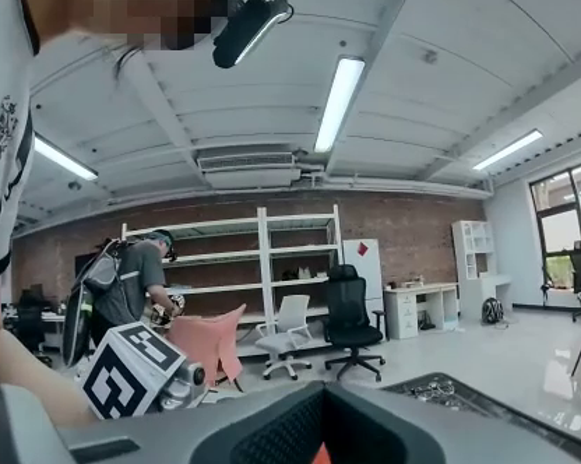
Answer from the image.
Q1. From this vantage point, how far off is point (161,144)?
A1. 88.7 inches.

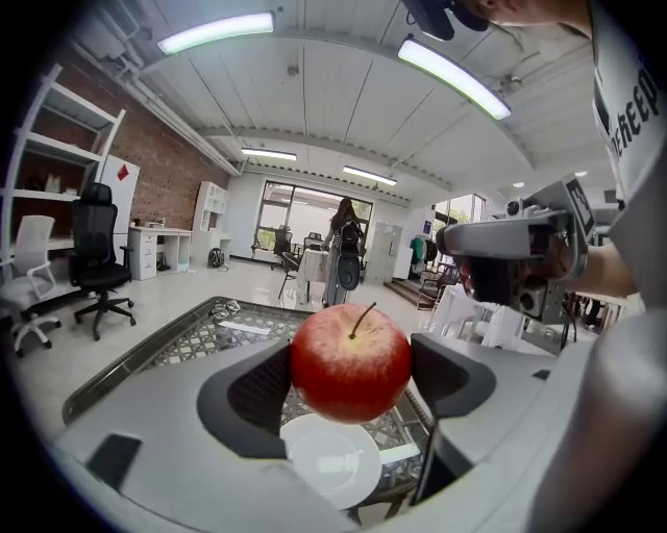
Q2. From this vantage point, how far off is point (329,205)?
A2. 157.0 inches.

